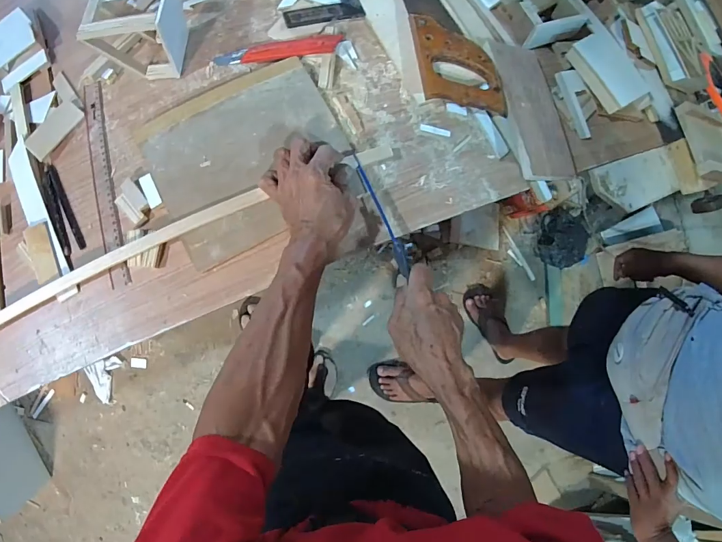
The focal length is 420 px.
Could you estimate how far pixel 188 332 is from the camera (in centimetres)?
119.3

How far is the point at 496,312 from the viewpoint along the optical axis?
140.3 cm

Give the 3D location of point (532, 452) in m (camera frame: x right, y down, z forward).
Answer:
(0.686, 0.672, 1.425)

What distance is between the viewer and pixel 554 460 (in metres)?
1.44

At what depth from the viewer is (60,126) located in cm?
44.9

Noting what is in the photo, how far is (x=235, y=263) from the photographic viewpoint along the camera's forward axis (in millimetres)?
489

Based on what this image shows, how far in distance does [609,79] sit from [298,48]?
480 millimetres

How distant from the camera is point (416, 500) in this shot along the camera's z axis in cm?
41.8

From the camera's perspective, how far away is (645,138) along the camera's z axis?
648 mm

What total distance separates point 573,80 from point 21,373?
94.0 centimetres

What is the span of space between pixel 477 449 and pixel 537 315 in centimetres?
118.4

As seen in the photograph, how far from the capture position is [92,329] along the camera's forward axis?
45.5 cm

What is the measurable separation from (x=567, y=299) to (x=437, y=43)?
120.1 cm

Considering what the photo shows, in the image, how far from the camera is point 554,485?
4.841ft

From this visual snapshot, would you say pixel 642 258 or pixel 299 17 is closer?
pixel 299 17

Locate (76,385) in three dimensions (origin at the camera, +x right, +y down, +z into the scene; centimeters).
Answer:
(-92.3, 35.6, 110.7)

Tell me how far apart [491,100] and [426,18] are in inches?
5.74

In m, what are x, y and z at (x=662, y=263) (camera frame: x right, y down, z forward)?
(0.649, -0.037, 0.730)

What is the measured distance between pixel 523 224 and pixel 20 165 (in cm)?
143.9
